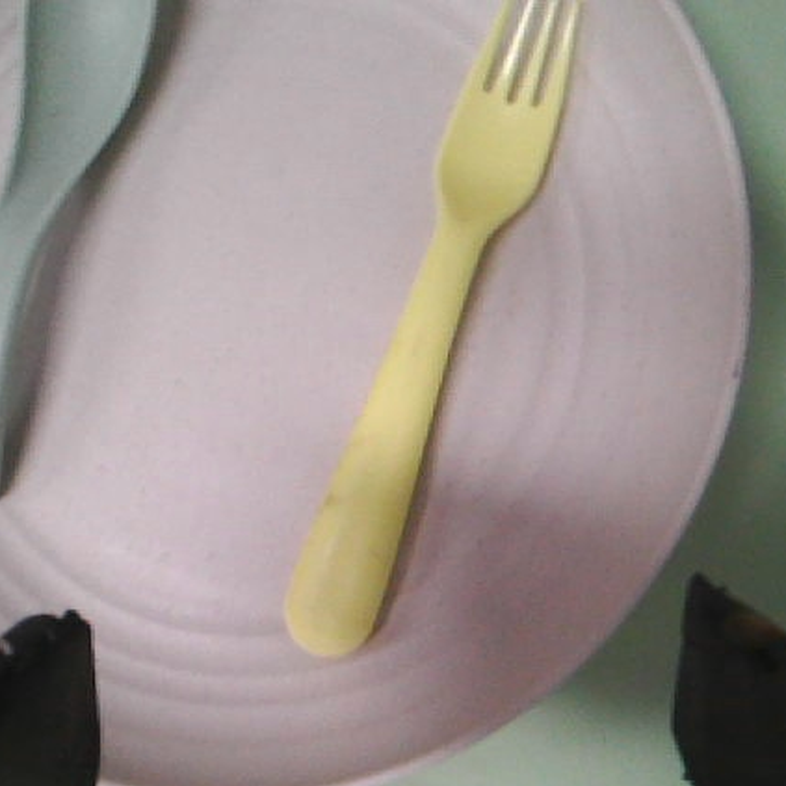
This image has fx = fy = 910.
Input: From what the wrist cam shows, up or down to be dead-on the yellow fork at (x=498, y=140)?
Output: Up
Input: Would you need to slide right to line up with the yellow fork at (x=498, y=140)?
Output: Yep
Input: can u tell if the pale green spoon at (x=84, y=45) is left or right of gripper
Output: Left
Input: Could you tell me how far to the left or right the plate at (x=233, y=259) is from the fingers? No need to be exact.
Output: Left by 4 centimeters
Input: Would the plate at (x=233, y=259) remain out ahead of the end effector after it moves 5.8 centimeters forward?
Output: Yep
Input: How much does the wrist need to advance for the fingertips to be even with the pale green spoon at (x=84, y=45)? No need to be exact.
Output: 16 centimeters
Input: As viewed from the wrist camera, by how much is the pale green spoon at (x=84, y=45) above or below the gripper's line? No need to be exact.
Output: Up by 8 centimeters
